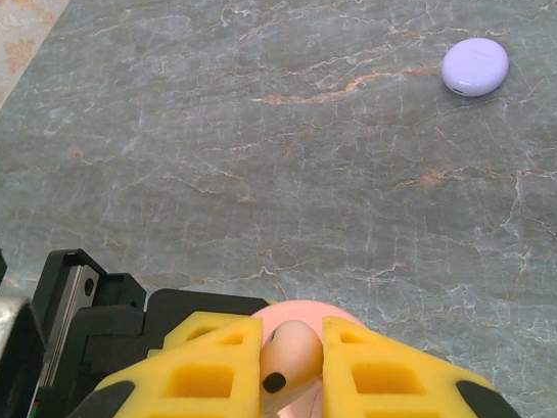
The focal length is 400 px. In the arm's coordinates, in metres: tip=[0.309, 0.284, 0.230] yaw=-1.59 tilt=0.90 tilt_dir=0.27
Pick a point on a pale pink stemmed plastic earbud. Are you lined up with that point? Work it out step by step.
Pale pink stemmed plastic earbud: at (291, 349)
Going straight down, the gripper lands at: (294, 337)
Error right in the image ≈ 0.003 m
Error up in the image ≈ -0.003 m
Image right, in the arm's axes = (cos(yaw), sin(yaw)) = (cos(-1.59), sin(-1.59)) = (-0.019, -1.000)
Image up, in the arm's axes = (-sin(yaw), cos(yaw)) = (1.000, -0.019)
Move = error right · image right + error up · image up = 0.003 · (-0.019, -1.000) + (-0.003) · (1.000, -0.019) = (-0.003, -0.003) m
Goal = tip + move = (0.309, 0.284) + (-0.003, -0.003) = (0.306, 0.281) m
Length of the move = √((-0.003)² + (-0.003)²) = 0.004 m
Lined up (within 0.02 m)? 0.004 < 0.02, so yes
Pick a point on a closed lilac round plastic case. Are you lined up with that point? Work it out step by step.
Closed lilac round plastic case: at (473, 66)
Going straight down, the gripper lands at: (294, 337)
Error right in the image ≈ 0.083 m
Error up in the image ≈ 0.204 m
Image right, in the arm's axes = (cos(yaw), sin(yaw)) = (cos(-1.59), sin(-1.59)) = (-0.019, -1.000)
Image up, in the arm's axes = (-sin(yaw), cos(yaw)) = (1.000, -0.019)
Move = error right · image right + error up · image up = 0.083 · (-0.019, -1.000) + 0.204 · (1.000, -0.019) = (0.202, -0.087) m
Goal = tip + move = (0.309, 0.284) + (0.202, -0.087) = (0.511, 0.197) m
Length of the move = √(0.202² + (-0.087)²) = 0.220 m
Lined up (within 0.02 m)? 0.220 ≥ 0.02, so no
